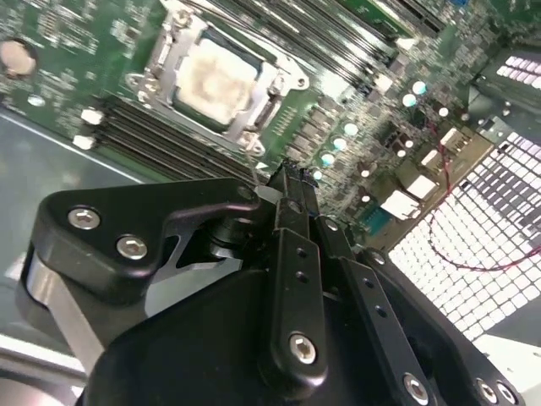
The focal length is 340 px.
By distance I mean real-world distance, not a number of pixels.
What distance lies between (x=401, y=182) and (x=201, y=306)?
20.4 centimetres

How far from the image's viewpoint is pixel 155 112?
8.90 inches

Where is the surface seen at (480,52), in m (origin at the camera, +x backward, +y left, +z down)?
(-0.208, -0.133, -0.093)

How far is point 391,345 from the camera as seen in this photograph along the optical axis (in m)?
0.072

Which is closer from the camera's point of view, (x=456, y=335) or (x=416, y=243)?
(x=456, y=335)

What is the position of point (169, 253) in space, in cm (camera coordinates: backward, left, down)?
(-9.1, 2.7, 1.4)

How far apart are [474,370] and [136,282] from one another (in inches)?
3.20

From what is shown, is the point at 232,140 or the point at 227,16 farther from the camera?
the point at 232,140

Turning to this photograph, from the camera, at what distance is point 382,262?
0.115 metres

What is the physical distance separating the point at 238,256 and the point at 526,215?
0.494 feet

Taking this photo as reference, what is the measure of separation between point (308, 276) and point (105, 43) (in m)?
0.202

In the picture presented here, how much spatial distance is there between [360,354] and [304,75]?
18.2 centimetres

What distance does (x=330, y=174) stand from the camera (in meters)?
0.254

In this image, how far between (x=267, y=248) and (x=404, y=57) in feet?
0.556

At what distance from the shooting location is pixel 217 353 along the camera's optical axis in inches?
2.43

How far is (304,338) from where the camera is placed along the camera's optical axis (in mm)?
65

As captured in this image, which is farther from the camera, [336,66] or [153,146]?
[153,146]

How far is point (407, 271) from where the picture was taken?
0.729 feet

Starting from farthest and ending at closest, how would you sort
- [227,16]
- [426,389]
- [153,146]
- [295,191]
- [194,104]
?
1. [153,146]
2. [194,104]
3. [227,16]
4. [295,191]
5. [426,389]

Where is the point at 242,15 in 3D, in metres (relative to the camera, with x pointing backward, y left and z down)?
(-0.196, 0.016, -0.109)

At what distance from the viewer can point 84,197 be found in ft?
0.247

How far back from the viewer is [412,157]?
0.244 metres

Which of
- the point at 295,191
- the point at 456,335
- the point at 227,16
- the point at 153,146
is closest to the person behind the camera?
the point at 456,335
